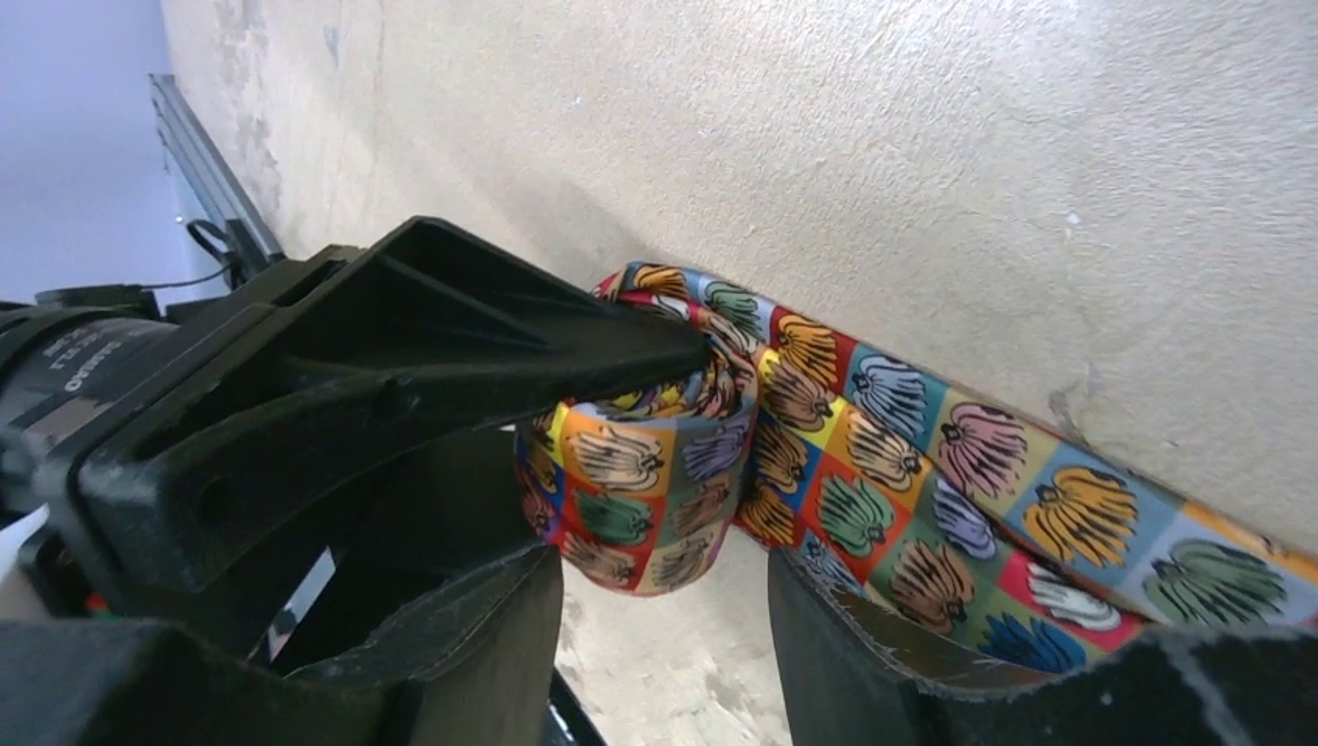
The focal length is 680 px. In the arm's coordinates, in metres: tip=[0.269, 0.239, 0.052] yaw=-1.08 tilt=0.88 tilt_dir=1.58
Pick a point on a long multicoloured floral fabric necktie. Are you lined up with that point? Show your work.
Long multicoloured floral fabric necktie: at (812, 443)
Spot straight below the gripper: (776, 483)
Error right in the picture ≈ 0.009 m
Error up in the picture ≈ 0.015 m
Picture right, in the arm's axes = (cos(yaw), sin(yaw)) = (cos(-1.08), sin(-1.08)) = (0.471, -0.882)
Picture up, in the arm's axes = (-sin(yaw), cos(yaw)) = (0.882, 0.471)
Move = error right × picture right + error up × picture up = 0.009 × (0.471, -0.882) + 0.015 × (0.882, 0.471) = (0.017, -0.001) m
Goal = tip + move = (0.269, 0.239) + (0.017, -0.001) = (0.286, 0.238) m
Distance to move = √(0.017² + (-0.001)²) = 0.017 m
Lined up (within 0.02 m)? 0.017 < 0.02, so yes
